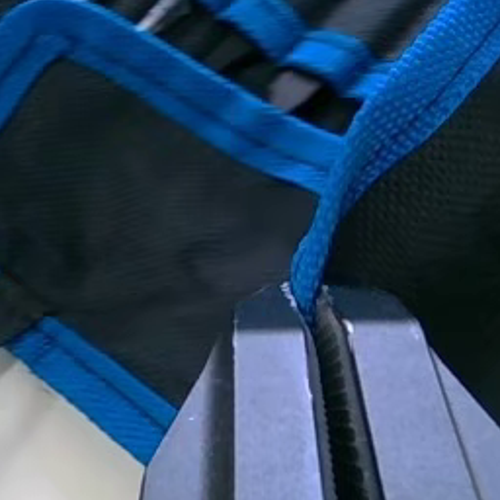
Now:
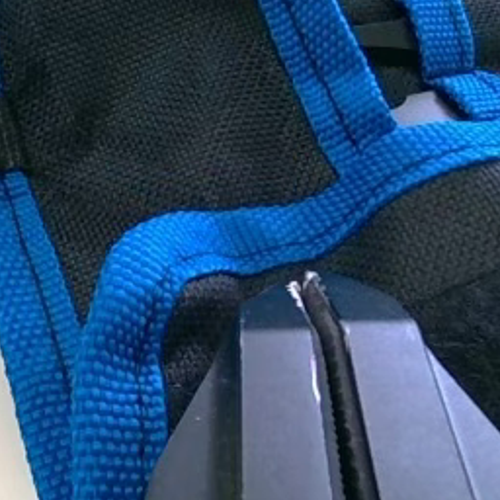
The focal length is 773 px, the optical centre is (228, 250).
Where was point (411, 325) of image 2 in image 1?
on the gripper
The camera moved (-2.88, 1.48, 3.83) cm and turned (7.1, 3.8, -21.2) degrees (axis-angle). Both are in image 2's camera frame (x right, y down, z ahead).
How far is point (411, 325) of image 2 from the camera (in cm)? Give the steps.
Match in image 1: it moves with the camera, so can't triangulate
Estimated depth ≈ 7.9 cm
